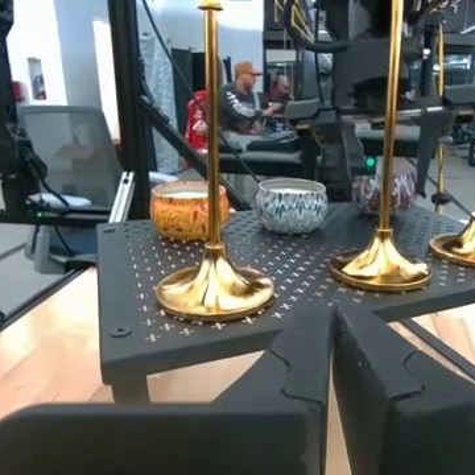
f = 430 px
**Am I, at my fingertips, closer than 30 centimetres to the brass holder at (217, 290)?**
Yes

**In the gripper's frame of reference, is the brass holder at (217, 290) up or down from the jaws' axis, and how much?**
4.9 centimetres down

